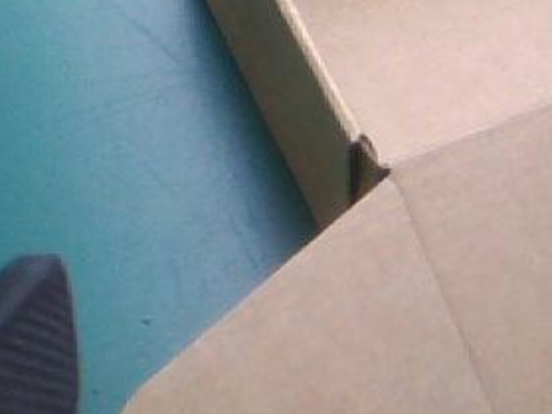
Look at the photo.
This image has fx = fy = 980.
Query: Point column 42, row 103 or point column 311, row 111, which one's closer? Reply in plain English.
Result: Point column 311, row 111, by the look of it.
Query: Depth of point column 60, row 98 from the viewer? A rough figure will do. Reply in plain English.
Result: The depth is 41 cm.
Query: At what distance from the camera does point column 175, row 92 appear? A rough figure will do. Reply in plain English.
Result: I'd estimate 41 cm.
Query: How far would I have to move to get from point column 60, row 98 to point column 175, row 92 in a straight line? A rough figure will do. Reply in plain English.
Result: Around 5 cm, point to point.
Query: the depth at point column 412, row 80? A rough figure will do. Reply in plain English.
Result: Roughly 41 cm.
Query: What's the z-distance of point column 232, row 157 from the camera? A rough figure will do. Reply in plain English.
Result: Roughly 40 cm from the viewpoint.
